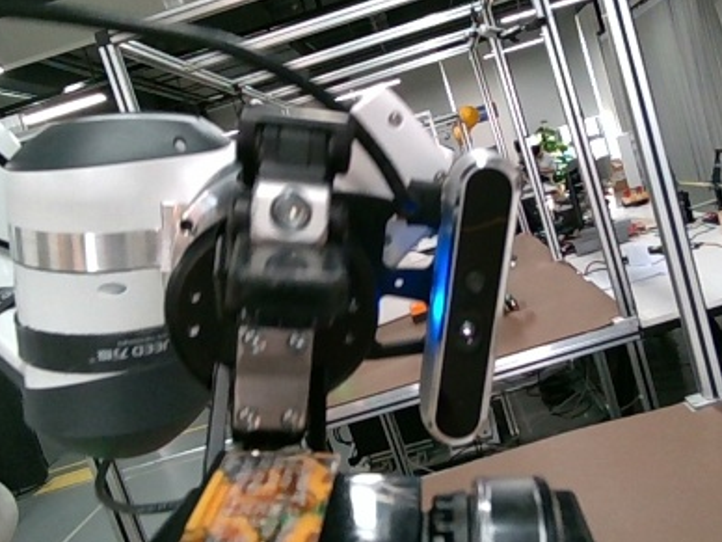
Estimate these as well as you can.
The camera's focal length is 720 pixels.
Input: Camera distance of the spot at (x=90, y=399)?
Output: 298mm
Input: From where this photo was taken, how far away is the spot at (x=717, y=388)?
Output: 1315mm
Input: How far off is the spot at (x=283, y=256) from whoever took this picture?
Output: 176mm
